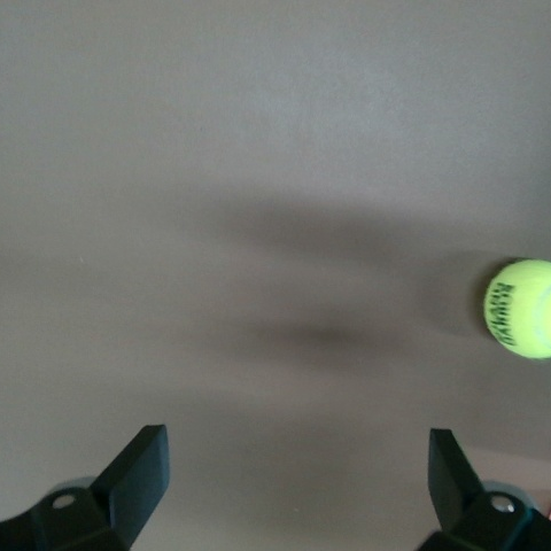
tool tip to the tennis ball, distance please
Answer in centimeters. No need to be exact. -> 19
